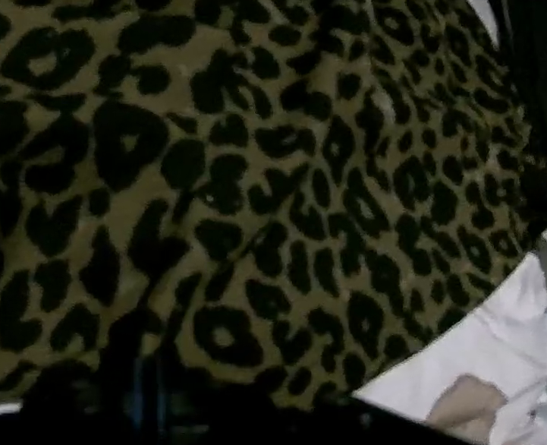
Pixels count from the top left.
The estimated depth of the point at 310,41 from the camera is 25.7 centimeters.
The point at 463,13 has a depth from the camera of 37.1 centimeters.
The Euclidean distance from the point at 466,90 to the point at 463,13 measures 6.6 centimeters.
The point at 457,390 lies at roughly 27.7 centimeters from the camera.
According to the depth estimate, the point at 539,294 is 36.4 centimeters from the camera.
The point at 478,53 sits 37.0 centimeters from the camera.
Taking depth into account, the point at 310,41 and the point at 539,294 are 24.0 centimeters apart.
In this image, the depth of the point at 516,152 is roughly 37.5 centimeters.
